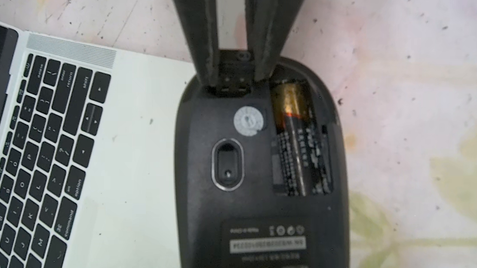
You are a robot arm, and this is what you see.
How long is it, the battery at pixel x=300, y=151 (mm)? Just the number.
36

What gripper opening do I need for the battery at pixel x=300, y=151 (mm)? Just the number.
12

